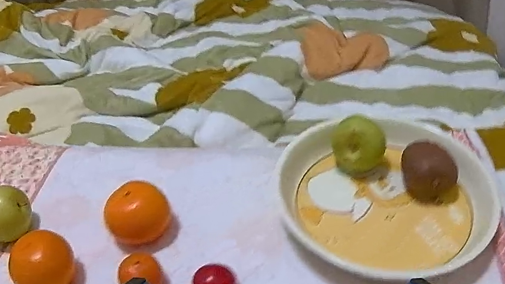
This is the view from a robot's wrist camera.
[request] A cursor meant for the green apple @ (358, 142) was placed on the red tomato-looking fruit @ (215, 281) by mistake. Which direction, as seen in this photo, corrects it: right or left?
[reply] Right
[request] In the camera image, which way should you move to go from the green apple toward the red tomato-looking fruit @ (215, 281), left or right?
[reply] Left
